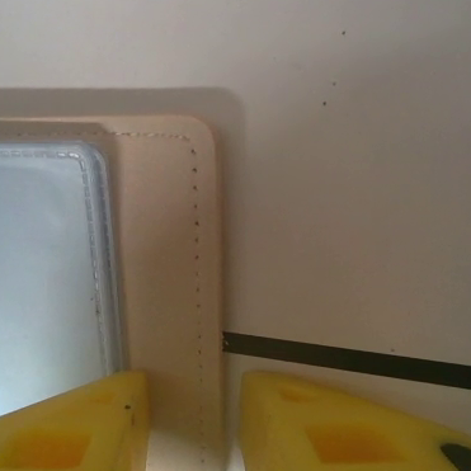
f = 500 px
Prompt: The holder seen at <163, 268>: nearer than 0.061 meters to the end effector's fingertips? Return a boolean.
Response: True

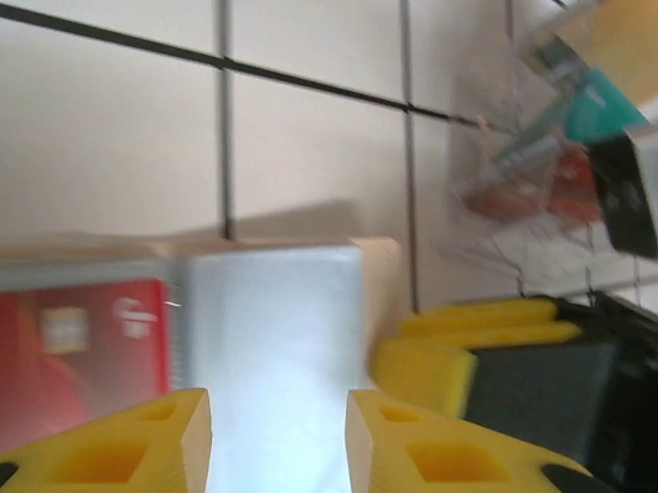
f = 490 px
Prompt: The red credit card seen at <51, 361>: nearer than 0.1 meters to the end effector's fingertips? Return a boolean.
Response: True

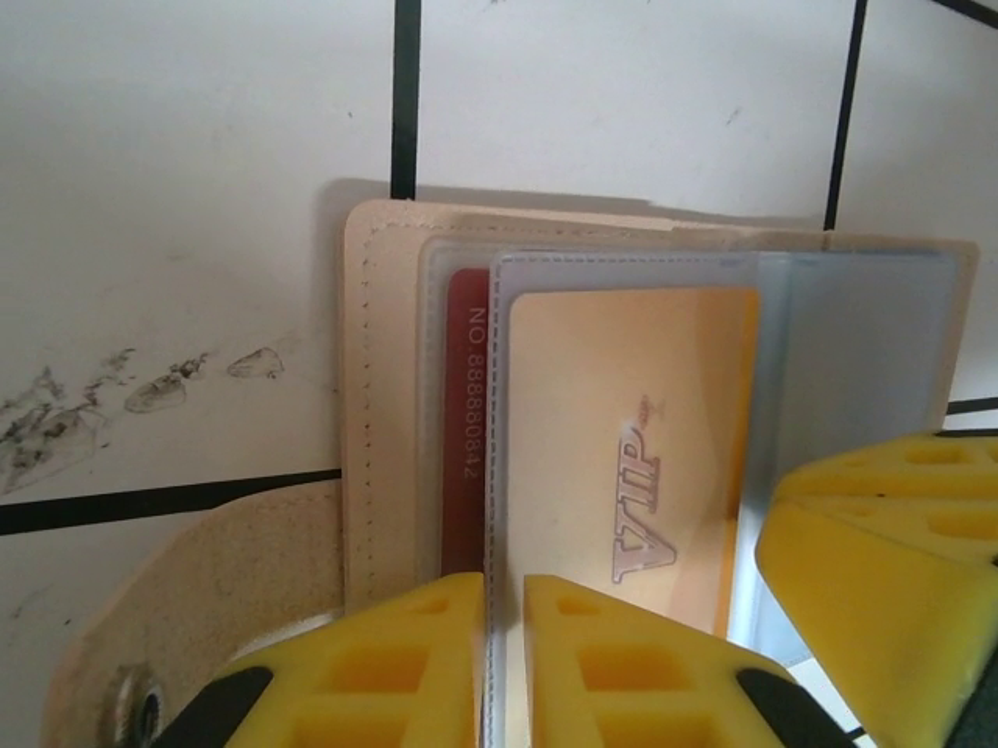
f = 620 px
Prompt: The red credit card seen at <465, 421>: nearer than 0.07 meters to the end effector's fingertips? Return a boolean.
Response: True

